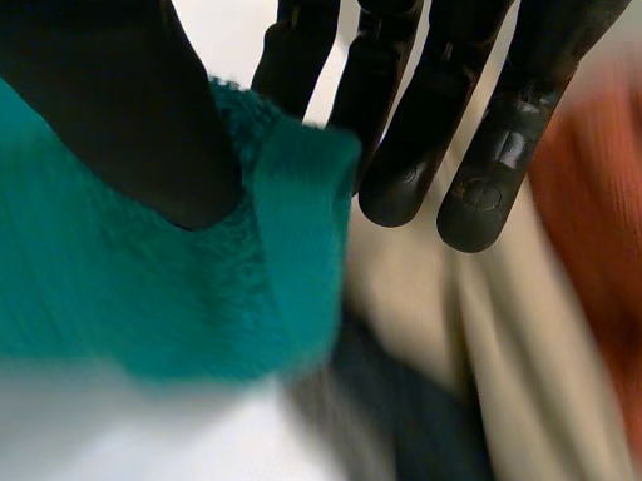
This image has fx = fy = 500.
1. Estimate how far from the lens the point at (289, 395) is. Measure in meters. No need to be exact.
That's 0.25 m.
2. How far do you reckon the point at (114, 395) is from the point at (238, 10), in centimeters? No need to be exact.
I get 33 cm.
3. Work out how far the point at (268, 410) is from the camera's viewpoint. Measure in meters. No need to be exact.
I'd say 0.24 m.
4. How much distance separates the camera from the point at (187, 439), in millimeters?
About 198 mm.
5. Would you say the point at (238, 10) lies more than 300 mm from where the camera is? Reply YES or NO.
YES
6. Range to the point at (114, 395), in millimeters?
Close to 181 mm.
